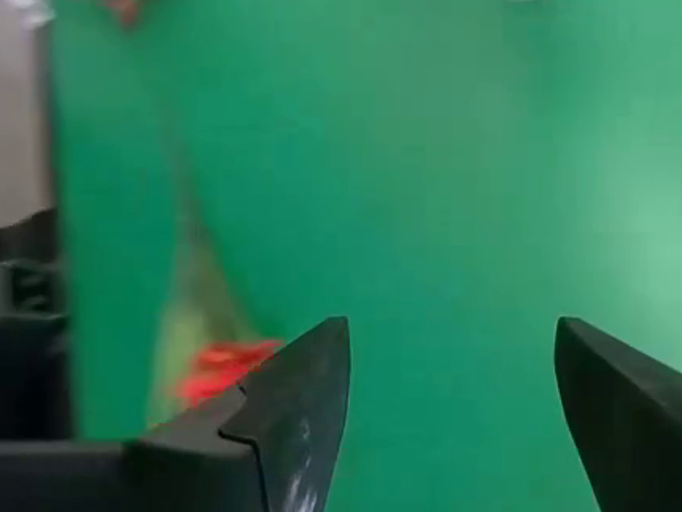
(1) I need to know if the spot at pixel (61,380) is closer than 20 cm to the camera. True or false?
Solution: False.
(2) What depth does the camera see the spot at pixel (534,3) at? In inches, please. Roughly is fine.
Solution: About 12 in.
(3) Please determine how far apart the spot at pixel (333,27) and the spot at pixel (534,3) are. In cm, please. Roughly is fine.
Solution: About 15 cm.
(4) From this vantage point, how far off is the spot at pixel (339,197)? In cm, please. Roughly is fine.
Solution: About 35 cm.
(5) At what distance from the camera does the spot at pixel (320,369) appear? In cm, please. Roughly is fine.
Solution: About 8 cm.
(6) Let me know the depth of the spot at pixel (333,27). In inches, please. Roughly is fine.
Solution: About 15 in.
